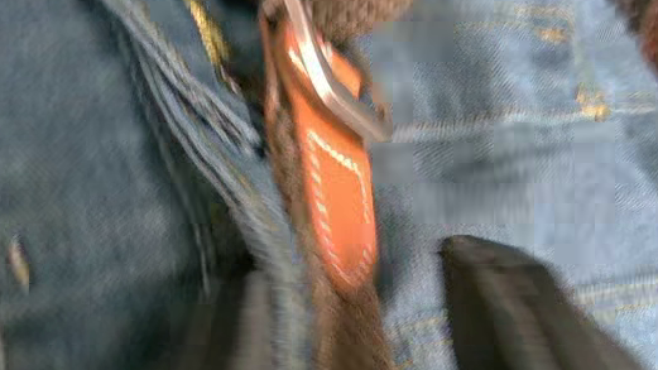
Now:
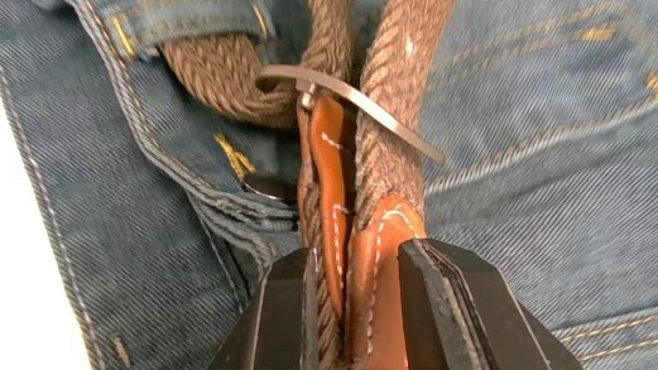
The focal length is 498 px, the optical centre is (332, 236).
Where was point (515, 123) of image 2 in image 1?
[489, 92]
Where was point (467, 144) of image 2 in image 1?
[445, 96]
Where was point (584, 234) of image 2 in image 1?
[531, 216]
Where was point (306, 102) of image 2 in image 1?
moved
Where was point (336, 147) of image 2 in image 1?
moved
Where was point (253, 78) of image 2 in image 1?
out of view
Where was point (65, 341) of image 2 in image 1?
out of view
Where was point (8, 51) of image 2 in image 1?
out of view
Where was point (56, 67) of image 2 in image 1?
out of view
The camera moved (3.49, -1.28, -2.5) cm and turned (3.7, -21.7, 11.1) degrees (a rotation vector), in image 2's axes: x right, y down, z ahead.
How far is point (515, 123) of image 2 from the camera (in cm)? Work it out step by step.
Match in image 1: (489, 92)
Lens distortion: small
With the camera's turn undone = (489, 92) rotated by (-3.7, 21.7, -11.1) degrees = (693, 47)
Parallax in x = 693 − 515 = 178 px
Pixels from centre = 693 − 332 = 361 px
Depth = (focal length × move right − pixels from centre × move ahead) ÷ parallax = (498 × 3.49 − 361 × (-2.5)) ÷ 178 = (1738.02 − (-902.5)) ÷ 178 = 2640.52 ÷ 178 = 14.8 cm
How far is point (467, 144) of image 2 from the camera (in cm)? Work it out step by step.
Match in image 1: (445, 96)
Lens distortion: small
With the camera's turn undone = (445, 96) rotated by (-3.7, 21.7, -11.1) degrees = (635, 68)
Parallax in x = 635 − 467 = 168 px
Pixels from centre = 635 − 332 = 303 px
Depth = (focal length × move right − pixels from centre × move ahead) ÷ parallax = (498 × 3.49 − 303 × (-2.5)) ÷ 168 = (1738.02 − (-757.5)) ÷ 168 = 2495.52 ÷ 168 = 14.9 cm
